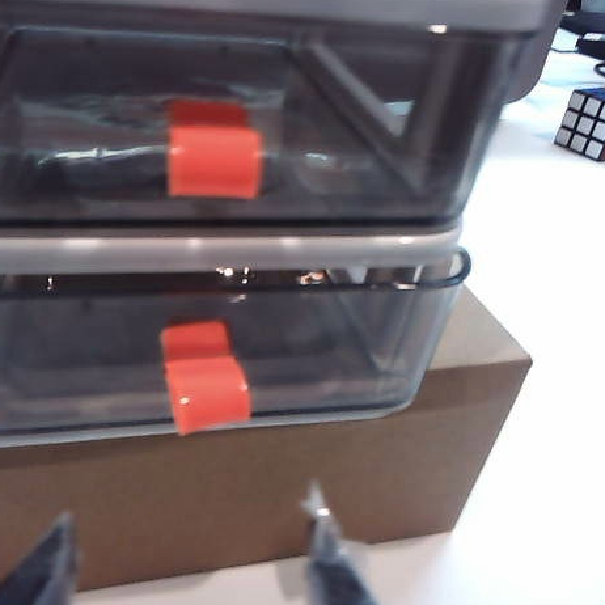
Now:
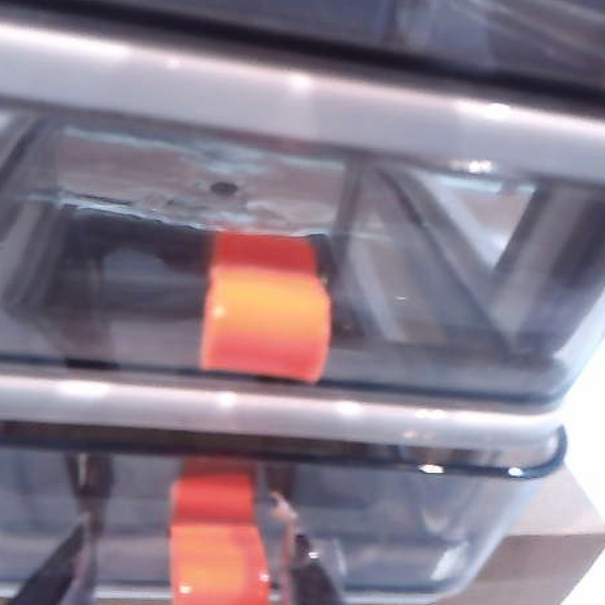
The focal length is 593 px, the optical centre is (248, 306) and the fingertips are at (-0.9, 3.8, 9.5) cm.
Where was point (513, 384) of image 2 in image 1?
[417, 209]
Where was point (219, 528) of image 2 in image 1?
[203, 359]
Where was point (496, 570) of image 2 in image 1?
[439, 399]
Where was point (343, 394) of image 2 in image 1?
[284, 231]
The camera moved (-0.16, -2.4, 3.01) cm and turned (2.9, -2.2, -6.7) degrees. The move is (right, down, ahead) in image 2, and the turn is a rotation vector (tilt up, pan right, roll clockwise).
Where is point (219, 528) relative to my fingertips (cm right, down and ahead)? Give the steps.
Match in image 1: (203, 359)
Lens distortion: small
With the camera's turn undone = (203, 359) rotated by (-2.9, 2.2, 6.7) degrees = (218, 385)
Shift in y = 385 - 528 = -143 px
Pixels from centre = 385 - 306 = 79 px
Depth = (focal length * move down - pixels from centre * move ahead) / shift = (593 * (-2.4) - 79 * 3.01) / (-143) = (-1423.2 - 237.79) / (-143) = -1660.99 / (-143) = 11.6 cm
Right of the camera = (x - centre x) * depth / focal length = (219 - 248) * 11.6 / 593 = -0.6 cm
Down from the camera = (y - centre y) * depth / focal length = (528 - 306) * 11.6 / 593 = 4.3 cm
From the fingertips = (right, down, depth) - fingertips = (-0.6, 4.3, 11.6) - (-0.9, 3.8, 9.5) = (0.3, 0.5, 2.1) cm
Is that point where the fingertips would close? no
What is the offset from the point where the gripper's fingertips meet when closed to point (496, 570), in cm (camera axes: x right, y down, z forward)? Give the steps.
Match in image 1: (439, 399)
Lens distortion: small
With the camera's turn undone = (439, 399) rotated by (-2.9, 2.2, 6.7) degrees = (452, 455)
Shift in y = 455 - 570 = -115 px
Pixels from centre = 455 - 306 = 149 px
Depth = (focal length * move down - pixels from centre * move ahead) / shift = (593 * (-2.4) - 149 * 3.01) / (-115) = (-1423.2 - 448.49) / (-115) = -1871.69 / (-115) = 16.3 cm
Right of the camera = (x - centre x) * depth / focal length = (496 - 248) * 16.3 / 593 = 6.8 cm
Down from the camera = (y - centre y) * depth / focal length = (570 - 306) * 16.3 / 593 = 7.3 cm
From the fingertips = (right, down, depth) - fingertips = (6.8, 7.3, 16.3) - (-0.9, 3.8, 9.5) = (7.7, 3.5, 6.8) cm
Is that point where the fingertips would close? no
